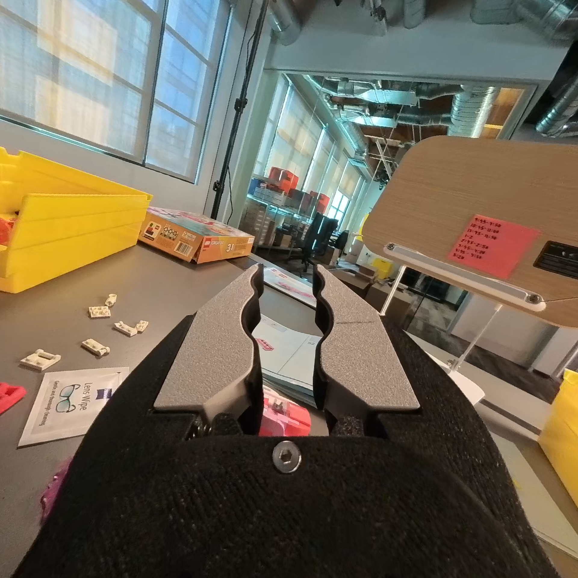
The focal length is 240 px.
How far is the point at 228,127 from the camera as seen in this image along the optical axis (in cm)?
331.4

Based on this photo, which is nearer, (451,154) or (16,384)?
(16,384)

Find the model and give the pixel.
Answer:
(283, 419)

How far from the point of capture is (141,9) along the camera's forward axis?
7.399ft

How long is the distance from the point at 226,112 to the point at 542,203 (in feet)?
12.954

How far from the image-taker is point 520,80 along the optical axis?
1.997 m

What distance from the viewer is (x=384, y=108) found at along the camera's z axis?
3.880 meters

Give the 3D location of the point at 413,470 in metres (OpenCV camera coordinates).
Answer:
(0.025, 0.036, 0.048)

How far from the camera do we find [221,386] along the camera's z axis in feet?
0.224

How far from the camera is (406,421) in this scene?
6.0cm

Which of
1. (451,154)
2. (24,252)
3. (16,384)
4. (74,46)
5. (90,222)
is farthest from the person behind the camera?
(74,46)

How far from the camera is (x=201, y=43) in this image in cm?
279.3

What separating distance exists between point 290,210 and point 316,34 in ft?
7.620

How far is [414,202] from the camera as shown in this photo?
423 mm

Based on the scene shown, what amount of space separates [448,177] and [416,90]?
370.0 centimetres

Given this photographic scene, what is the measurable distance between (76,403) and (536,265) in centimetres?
50.8

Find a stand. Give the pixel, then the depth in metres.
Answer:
(439, 187), 0.409 metres

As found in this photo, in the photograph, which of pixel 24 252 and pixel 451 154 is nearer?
pixel 24 252

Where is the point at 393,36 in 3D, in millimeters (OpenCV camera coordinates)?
(1028, -2494, 2396)

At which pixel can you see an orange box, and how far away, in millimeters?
(194, 240), 472 millimeters

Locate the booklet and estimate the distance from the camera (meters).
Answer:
(287, 353), 0.298 meters
